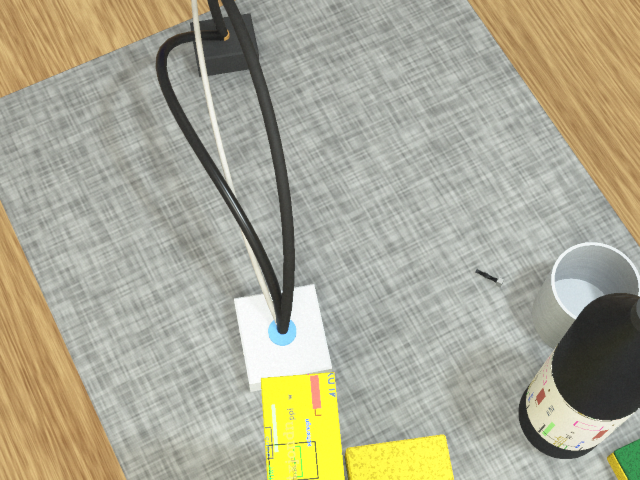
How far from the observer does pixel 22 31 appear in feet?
7.328

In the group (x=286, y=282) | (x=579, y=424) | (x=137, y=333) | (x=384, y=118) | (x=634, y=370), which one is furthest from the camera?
(x=384, y=118)

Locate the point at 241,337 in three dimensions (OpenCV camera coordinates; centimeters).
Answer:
(-7.9, 9.8, 107.5)

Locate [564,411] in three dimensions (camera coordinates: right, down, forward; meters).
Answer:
(0.215, 0.151, 0.943)

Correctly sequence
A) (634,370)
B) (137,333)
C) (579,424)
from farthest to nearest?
(137,333), (579,424), (634,370)

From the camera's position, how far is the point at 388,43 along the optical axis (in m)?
1.256

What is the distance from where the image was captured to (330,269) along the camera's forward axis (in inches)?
44.86

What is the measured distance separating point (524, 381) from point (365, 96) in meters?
0.371

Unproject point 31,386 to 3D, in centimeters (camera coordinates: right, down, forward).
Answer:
(-52.0, 26.4, 192.8)

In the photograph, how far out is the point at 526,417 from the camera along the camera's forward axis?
41.20 inches

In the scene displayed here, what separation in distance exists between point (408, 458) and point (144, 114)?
0.488 meters

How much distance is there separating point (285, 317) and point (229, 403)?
109 millimetres

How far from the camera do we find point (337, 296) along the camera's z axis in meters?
1.127

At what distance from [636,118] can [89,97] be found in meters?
1.322

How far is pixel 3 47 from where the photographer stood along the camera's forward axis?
221.7 centimetres

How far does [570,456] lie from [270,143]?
1.403ft

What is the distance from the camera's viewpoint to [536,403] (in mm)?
1002

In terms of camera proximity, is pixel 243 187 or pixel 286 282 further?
pixel 243 187

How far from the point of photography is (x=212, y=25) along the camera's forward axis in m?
1.217

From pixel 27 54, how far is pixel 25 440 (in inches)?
31.86

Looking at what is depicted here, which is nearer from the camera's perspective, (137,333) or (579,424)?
(579,424)

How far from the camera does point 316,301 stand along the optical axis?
1091mm
